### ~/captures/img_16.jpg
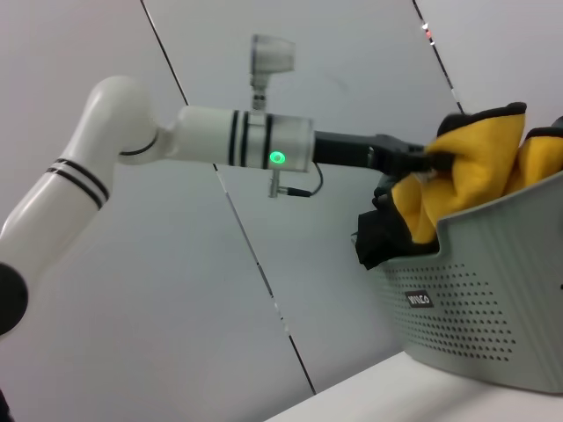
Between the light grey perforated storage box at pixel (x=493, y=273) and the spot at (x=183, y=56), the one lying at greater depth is the spot at (x=183, y=56).
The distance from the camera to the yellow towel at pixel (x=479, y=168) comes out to 20.2 inches.
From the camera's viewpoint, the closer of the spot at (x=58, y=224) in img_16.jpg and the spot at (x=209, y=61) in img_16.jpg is the spot at (x=58, y=224) in img_16.jpg.
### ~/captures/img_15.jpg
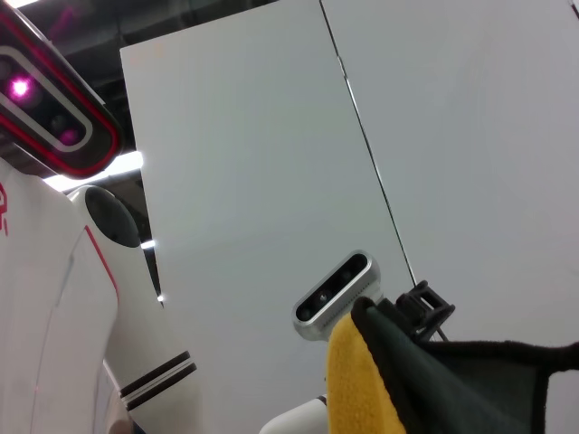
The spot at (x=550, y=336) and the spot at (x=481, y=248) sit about 6.0 inches from each other.
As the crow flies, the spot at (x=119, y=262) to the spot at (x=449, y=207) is 21.5 inches.
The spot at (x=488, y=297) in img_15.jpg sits 31.4 inches from the camera.
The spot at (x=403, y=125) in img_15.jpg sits 36.1 inches from the camera.
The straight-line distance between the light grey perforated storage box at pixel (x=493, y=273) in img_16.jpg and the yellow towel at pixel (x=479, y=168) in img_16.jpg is 4.0 inches.
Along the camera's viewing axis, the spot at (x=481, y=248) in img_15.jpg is 32.4 inches out.
